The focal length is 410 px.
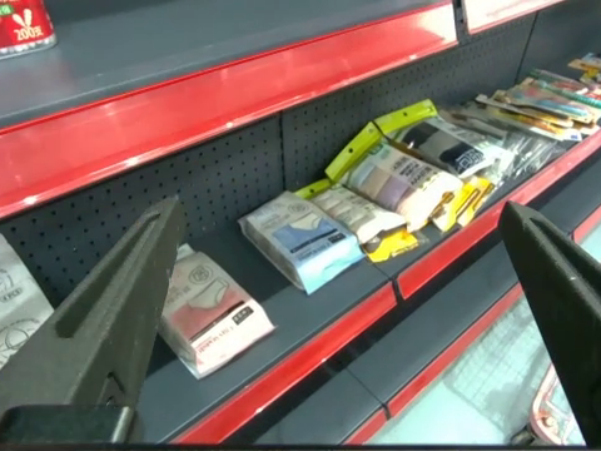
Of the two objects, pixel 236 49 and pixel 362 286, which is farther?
pixel 362 286

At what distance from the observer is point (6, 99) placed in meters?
0.23

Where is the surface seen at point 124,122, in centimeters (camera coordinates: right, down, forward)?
(-10.4, -6.1, 24.6)

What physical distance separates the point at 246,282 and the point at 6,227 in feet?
1.12

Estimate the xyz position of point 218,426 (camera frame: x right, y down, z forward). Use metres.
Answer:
(-0.107, 0.264, 0.534)

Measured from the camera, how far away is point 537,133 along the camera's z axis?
38.12 inches

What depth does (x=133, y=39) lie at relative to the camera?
0.948 feet

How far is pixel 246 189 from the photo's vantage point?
2.617 ft

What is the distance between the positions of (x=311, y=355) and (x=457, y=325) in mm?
620

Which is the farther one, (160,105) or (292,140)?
(292,140)

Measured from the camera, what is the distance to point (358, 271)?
68.1cm

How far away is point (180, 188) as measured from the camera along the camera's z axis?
27.79 inches

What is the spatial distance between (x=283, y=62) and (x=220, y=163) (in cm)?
45.5

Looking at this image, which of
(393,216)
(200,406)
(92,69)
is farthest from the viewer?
(393,216)

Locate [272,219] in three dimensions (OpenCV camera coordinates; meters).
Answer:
(-0.049, -0.009, 0.731)

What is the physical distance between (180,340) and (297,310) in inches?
6.86

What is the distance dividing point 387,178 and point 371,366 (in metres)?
0.49

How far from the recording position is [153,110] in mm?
253

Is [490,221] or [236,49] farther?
[490,221]

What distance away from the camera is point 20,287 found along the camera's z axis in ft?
1.77

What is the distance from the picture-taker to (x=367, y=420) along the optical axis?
91.9cm

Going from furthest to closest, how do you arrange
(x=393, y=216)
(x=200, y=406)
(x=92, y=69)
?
(x=393, y=216)
(x=200, y=406)
(x=92, y=69)

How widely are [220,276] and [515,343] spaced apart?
3.096 feet
